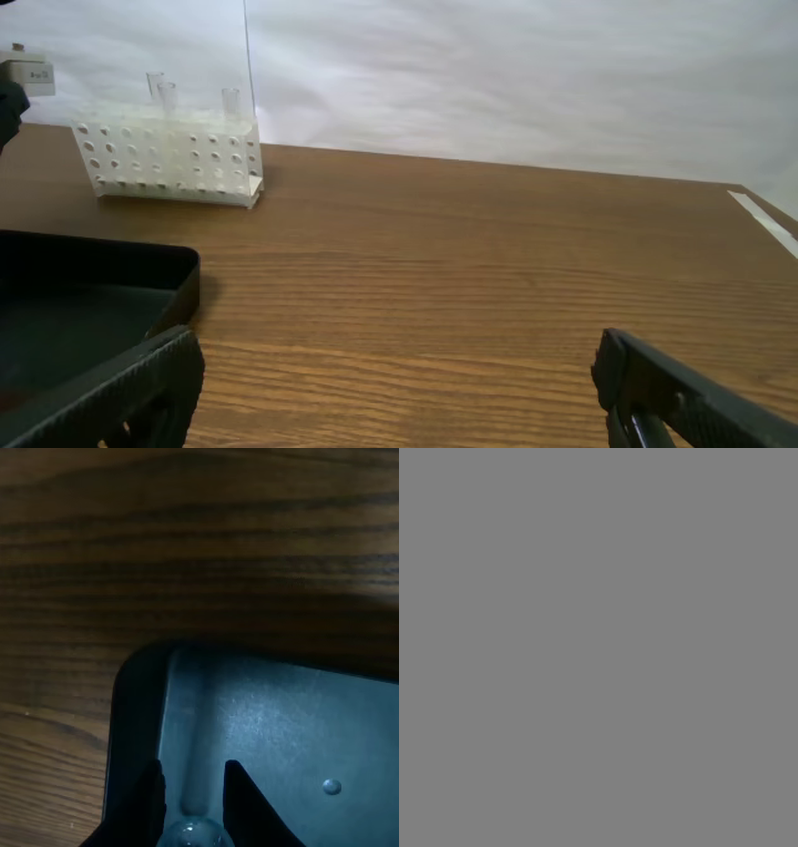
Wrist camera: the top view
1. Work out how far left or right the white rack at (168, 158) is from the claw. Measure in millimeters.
Left 267 mm
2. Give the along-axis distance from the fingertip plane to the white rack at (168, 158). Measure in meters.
0.318 m
